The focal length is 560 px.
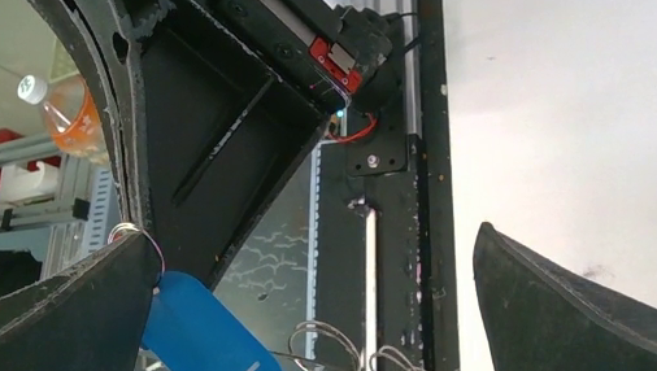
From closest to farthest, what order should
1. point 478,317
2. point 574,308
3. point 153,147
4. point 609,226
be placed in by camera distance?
point 574,308, point 153,147, point 609,226, point 478,317

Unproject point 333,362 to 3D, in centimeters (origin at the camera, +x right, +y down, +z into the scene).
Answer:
(0.5, 18.3, 58.2)

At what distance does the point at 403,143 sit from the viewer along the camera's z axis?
61.3 cm

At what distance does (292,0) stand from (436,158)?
1.500 ft

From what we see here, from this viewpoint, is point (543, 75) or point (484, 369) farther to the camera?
point (543, 75)

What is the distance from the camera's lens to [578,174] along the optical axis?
53.0cm

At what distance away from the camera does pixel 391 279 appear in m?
0.581

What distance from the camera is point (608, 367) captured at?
81mm

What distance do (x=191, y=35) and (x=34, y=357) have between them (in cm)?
11.1

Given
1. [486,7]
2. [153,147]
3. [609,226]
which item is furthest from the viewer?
[486,7]

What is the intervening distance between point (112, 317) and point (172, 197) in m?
0.051

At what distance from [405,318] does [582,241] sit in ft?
0.595

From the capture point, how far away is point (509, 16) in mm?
607

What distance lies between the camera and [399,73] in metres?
0.639

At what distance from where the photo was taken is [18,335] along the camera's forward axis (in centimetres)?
8.1

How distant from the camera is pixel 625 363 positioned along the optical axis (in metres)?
0.077

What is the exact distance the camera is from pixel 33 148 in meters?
0.910

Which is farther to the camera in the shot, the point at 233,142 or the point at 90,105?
the point at 90,105

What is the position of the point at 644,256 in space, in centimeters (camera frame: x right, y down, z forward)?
(27.4, 6.1, 48.6)

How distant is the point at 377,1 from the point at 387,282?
34.5 centimetres

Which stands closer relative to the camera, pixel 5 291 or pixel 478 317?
pixel 478 317

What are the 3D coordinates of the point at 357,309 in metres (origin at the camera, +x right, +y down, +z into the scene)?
(0.030, 0.129, 0.587)

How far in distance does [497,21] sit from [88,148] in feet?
1.657
